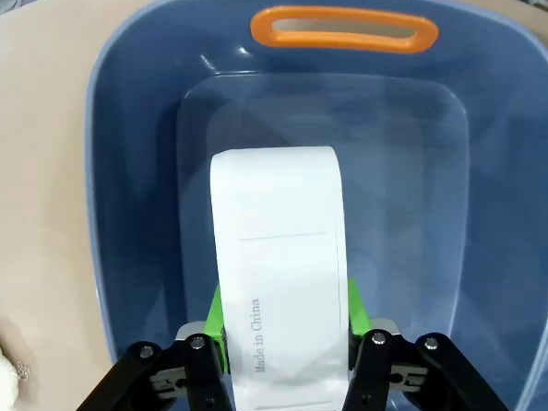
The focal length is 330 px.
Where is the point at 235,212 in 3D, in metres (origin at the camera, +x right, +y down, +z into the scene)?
(-0.013, 0.002, 0.115)

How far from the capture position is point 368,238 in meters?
0.196

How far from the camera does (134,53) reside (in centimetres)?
11.6

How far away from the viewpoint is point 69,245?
21.1 centimetres

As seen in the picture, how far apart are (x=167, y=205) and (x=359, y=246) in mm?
114

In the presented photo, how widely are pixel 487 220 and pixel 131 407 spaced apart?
0.195 m

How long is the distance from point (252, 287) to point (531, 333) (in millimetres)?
139

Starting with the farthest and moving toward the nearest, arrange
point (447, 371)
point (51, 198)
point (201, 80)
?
point (51, 198) → point (201, 80) → point (447, 371)

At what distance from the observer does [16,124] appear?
0.202m

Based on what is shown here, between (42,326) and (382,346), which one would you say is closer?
(382,346)

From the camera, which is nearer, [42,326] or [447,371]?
[447,371]

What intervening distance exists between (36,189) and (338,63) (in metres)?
0.226

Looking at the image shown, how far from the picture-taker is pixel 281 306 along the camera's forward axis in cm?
11.5

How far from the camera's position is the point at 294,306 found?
115 mm

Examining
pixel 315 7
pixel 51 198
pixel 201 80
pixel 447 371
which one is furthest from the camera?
pixel 51 198

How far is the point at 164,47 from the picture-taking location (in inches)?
5.04

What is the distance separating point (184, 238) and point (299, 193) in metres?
0.104

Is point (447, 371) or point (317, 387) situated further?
point (317, 387)

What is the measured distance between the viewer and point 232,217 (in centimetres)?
11.5

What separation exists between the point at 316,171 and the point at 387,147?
0.301 ft

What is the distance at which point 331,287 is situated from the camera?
0.116 metres

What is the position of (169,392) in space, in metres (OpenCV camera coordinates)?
(-0.034, 0.062, 0.095)

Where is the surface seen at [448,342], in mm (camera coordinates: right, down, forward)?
(57, 45, 93)
